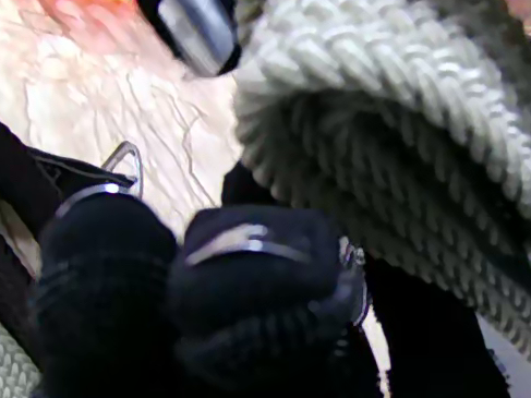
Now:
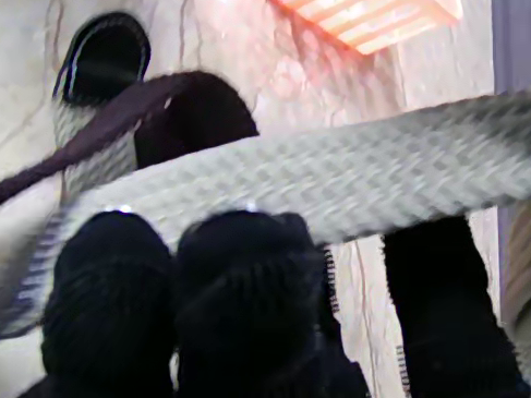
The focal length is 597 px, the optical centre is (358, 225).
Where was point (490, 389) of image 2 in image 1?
moved
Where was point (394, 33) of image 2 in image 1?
out of view
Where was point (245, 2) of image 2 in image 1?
out of view
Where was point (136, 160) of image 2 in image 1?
out of view
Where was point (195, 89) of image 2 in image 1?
out of view
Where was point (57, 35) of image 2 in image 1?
out of view
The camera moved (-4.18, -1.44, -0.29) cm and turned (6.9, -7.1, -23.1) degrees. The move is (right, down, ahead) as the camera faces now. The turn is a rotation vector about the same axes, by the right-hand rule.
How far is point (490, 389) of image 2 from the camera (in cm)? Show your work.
Match in image 1: it moved, so can't triangulate
Estimated depth ≈ 12.1 cm
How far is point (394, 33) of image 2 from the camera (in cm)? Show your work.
Match in image 1: out of view, so can't triangulate
Estimated depth ≈ 42.5 cm
